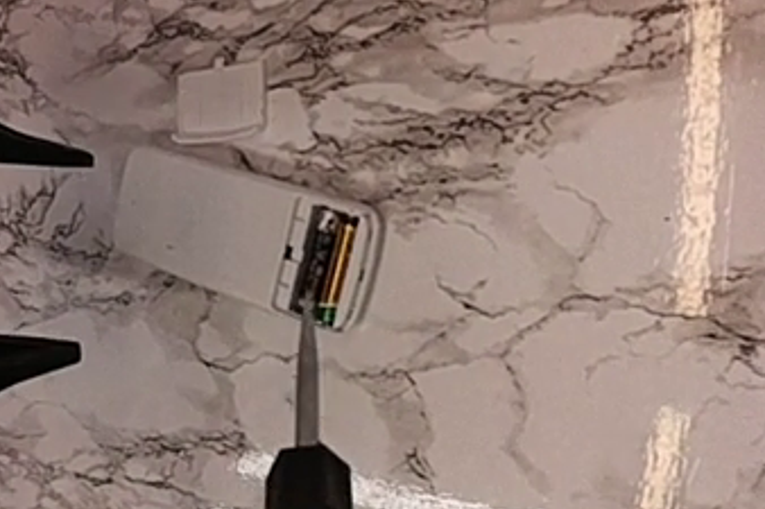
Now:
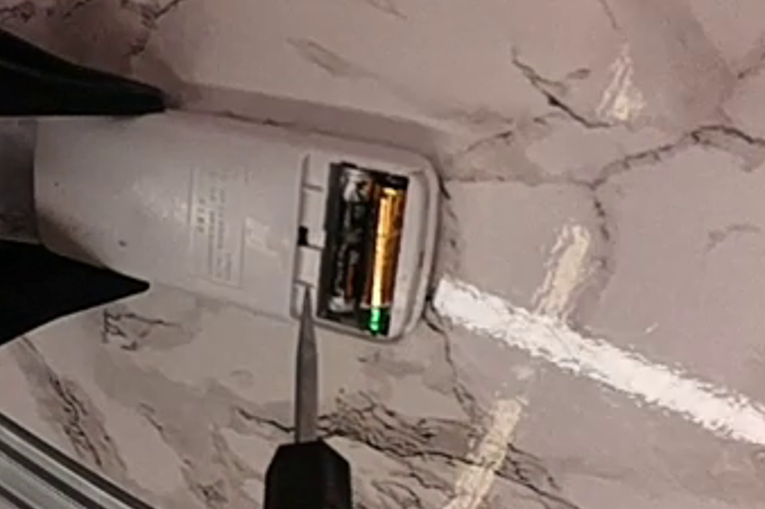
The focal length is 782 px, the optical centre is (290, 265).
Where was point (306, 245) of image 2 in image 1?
moved
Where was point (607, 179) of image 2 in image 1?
[511, 349]
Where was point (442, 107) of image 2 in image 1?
[400, 324]
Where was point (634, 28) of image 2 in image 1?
[507, 246]
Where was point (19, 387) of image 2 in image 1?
out of view
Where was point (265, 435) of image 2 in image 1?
out of view
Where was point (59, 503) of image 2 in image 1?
out of view
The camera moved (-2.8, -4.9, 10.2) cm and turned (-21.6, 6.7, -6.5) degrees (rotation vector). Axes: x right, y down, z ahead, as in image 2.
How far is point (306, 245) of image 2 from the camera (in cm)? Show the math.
Same point in image 1: it moved, so can't triangulate
Depth by eye ≈ 21.2 cm
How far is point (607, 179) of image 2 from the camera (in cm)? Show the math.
Same point in image 1: (511, 349)
Lens distortion: too large to triangulate
Depth by eye ≈ 18.5 cm
